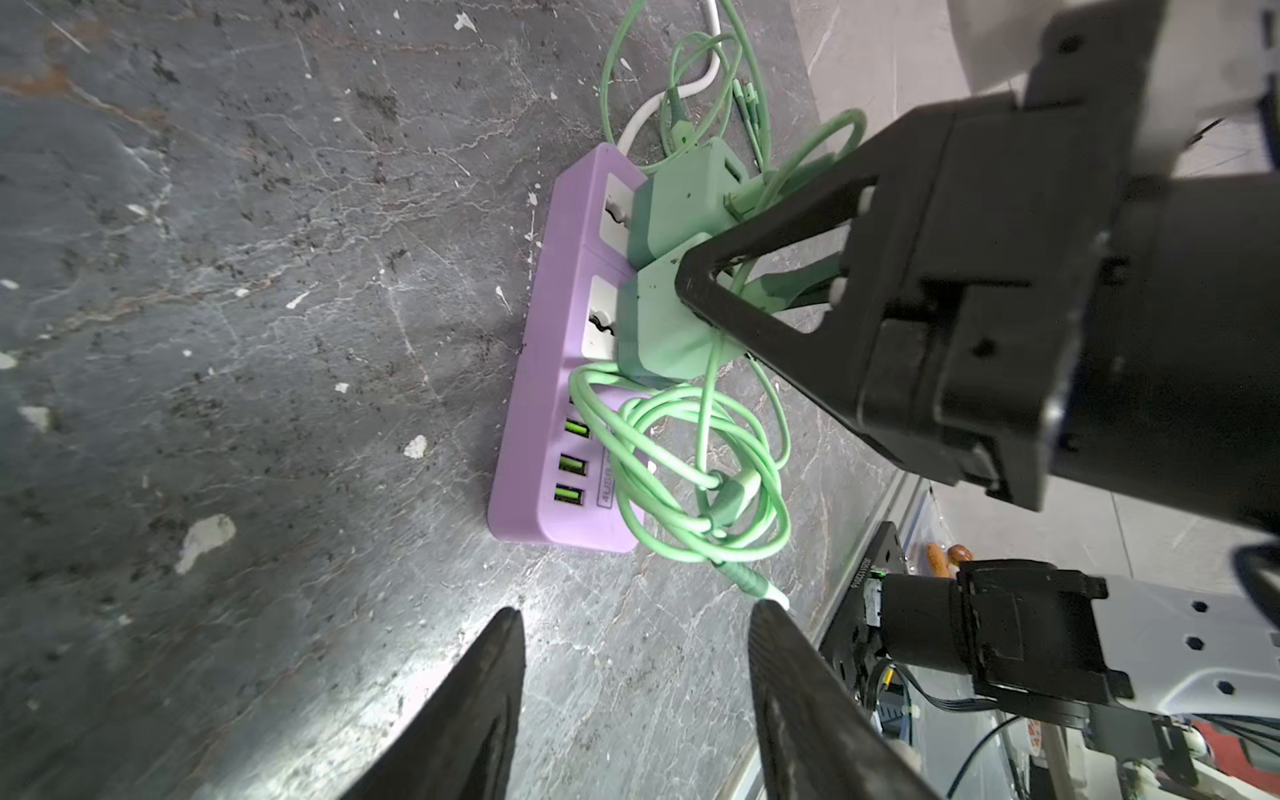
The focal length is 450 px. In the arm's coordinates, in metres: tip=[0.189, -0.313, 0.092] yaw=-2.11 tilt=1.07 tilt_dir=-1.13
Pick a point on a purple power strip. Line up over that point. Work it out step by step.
Purple power strip: pixel (527, 512)
Where the gripper would land: (460, 609)
Gap right in the picture ≈ 0.006 m
Gap up in the picture ≈ 0.028 m
Picture right, in the arm's axes = (cos(yaw), sin(yaw)) = (cos(-2.11), sin(-2.11)) = (-0.513, -0.858)
Picture up, in the arm's axes = (-sin(yaw), cos(yaw)) = (0.858, -0.513)
Move = gap right × picture right + gap up × picture up = 0.006 × (-0.513, -0.858) + 0.028 × (0.858, -0.513) = (0.021, -0.020) m
Target = tip + move = (0.189, -0.313) + (0.021, -0.020) = (0.210, -0.333) m
Distance to move = √(0.021² + (-0.020)²) = 0.029 m
Already lined up (within 0.02 m)? 0.029 ≥ 0.02, so no
